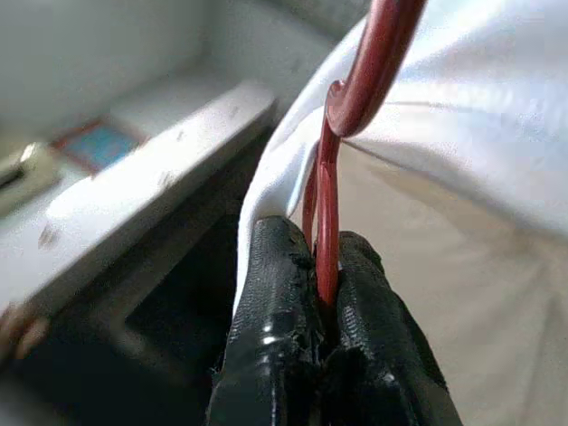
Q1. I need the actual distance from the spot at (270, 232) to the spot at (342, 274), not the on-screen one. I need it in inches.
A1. That's roughly 0.7 inches.

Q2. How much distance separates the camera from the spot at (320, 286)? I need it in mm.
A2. 68 millimetres or so.

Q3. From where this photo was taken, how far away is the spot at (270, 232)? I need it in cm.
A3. Approximately 7.8 centimetres.

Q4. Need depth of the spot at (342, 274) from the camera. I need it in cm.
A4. Looks like 6.9 centimetres.

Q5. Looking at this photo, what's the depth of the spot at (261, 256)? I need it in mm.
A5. Somewhere near 72 millimetres.

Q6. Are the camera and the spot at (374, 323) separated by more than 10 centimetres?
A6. No.

